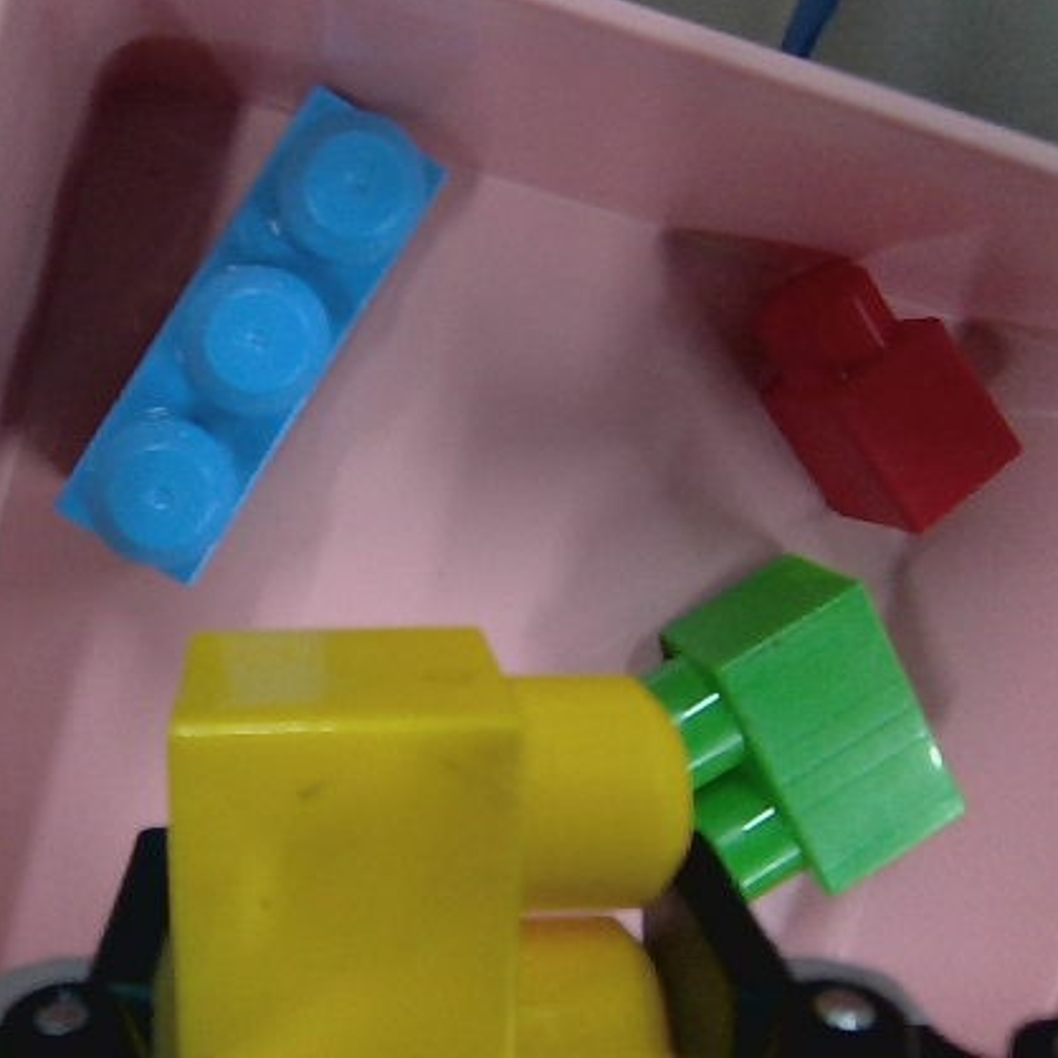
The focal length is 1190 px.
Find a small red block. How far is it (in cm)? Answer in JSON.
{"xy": [874, 398], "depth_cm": 24.5}
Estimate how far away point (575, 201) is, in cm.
26.1
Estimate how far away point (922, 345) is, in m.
0.244
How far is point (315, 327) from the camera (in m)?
0.207
